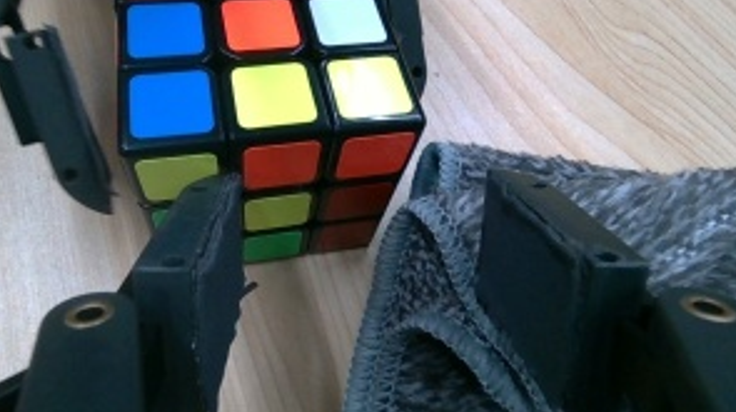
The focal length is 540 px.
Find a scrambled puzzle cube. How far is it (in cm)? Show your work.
Position in the image: (268, 93)
Edges: (121, 108), (415, 92)
Size in pixels = sqrt((415 - 121)**2 + (108 - 92)**2) = 294 px
Real size ~ 4.7 cm
Depth = focal length * real size / size in pixels = 540 * 4.7 / 294 = 8.6 cm
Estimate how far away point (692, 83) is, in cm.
19.3
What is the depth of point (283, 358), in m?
0.132
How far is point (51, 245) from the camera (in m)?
0.141
